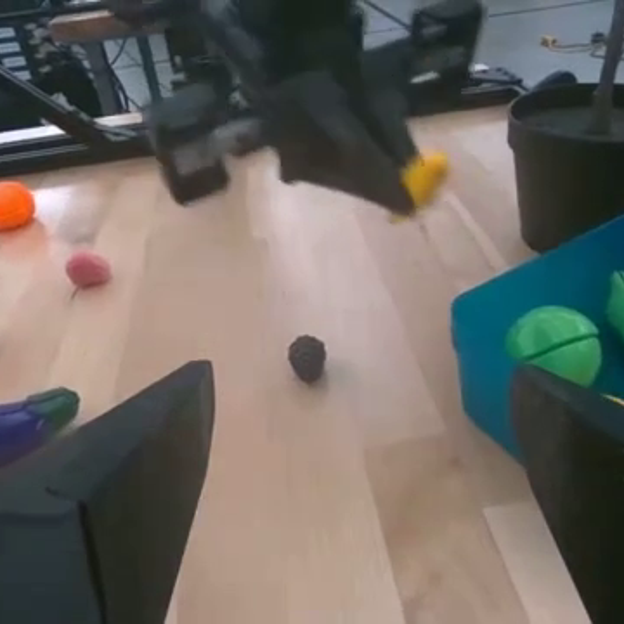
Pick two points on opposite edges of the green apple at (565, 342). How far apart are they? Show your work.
Real size ≈ 4.6 cm
Edge pixels: (514, 323), (602, 356)
Size in the image = √((602 - 514)² + (356 - 323)²) = 94 px
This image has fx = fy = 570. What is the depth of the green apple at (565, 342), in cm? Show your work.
Distance = focal length × real size / size in the image = 570 × 4.6 / 94 = 27.9 cm
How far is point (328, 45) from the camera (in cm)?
28.8
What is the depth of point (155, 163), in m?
0.661
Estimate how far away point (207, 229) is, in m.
0.514
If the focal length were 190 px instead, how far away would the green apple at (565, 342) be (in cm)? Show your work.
Distance = focal length × real size / size in the image = 190 × 4.6 / 94 = 9.3 cm
